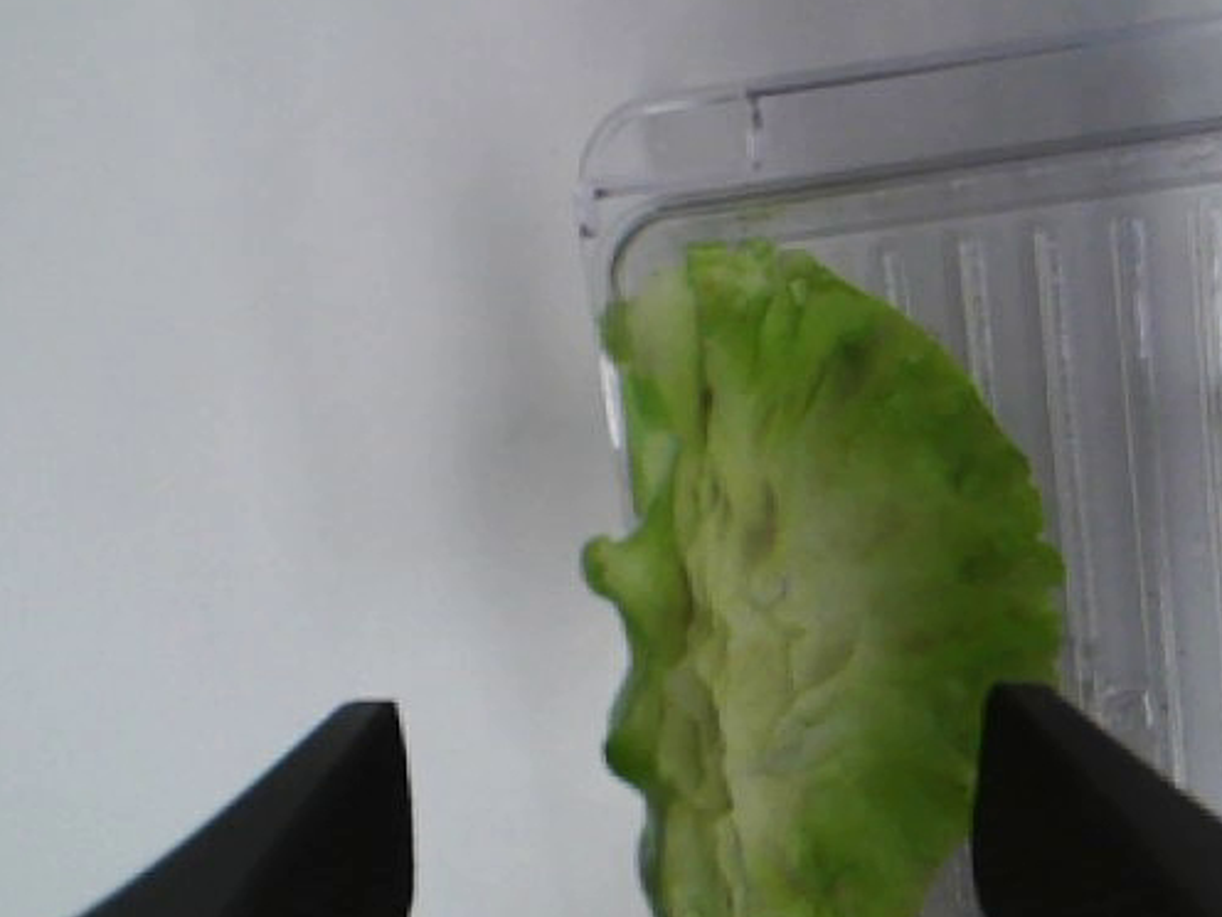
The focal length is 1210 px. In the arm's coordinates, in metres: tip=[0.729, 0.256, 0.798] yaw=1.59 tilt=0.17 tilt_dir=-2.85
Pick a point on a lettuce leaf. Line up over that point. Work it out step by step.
Lettuce leaf: at (831, 573)
Spot straight below the gripper: (682, 778)
Error right in the image ≈ 0.020 m
Error up in the image ≈ 0.004 m
Image right, in the arm's axes = (cos(yaw), sin(yaw)) = (cos(1.59), sin(1.59)) = (-0.019, 1.000)
Image up, in the arm's axes = (-sin(yaw), cos(yaw)) = (-1.000, -0.019)
Move = error right · image right + error up · image up = 0.020 · (-0.019, 1.000) + 0.004 · (-1.000, -0.019) = (-0.004, 0.020) m
Target = tip + move = (0.729, 0.256) + (-0.004, 0.020) = (0.725, 0.276) m
Distance to move = √((-0.004)² + 0.020²) = 0.02040 m
Lined up before moving (within 0.02 m)? 0.02040 ≥ 0.02, so no
